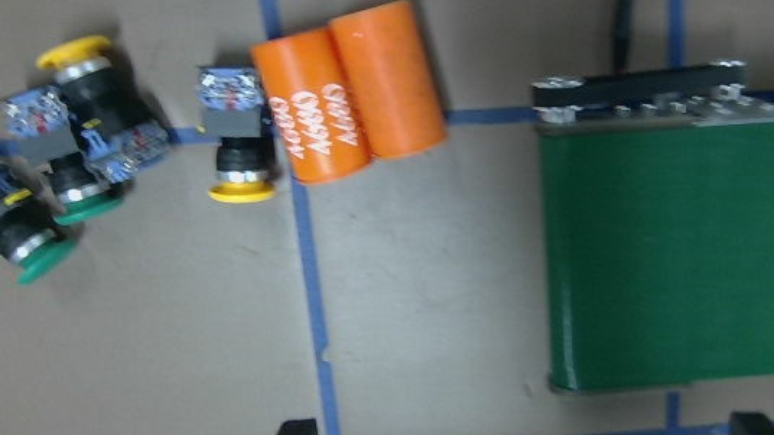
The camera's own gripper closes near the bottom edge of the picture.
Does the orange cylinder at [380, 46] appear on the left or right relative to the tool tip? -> Left
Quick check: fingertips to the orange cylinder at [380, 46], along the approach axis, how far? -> 0.212 metres
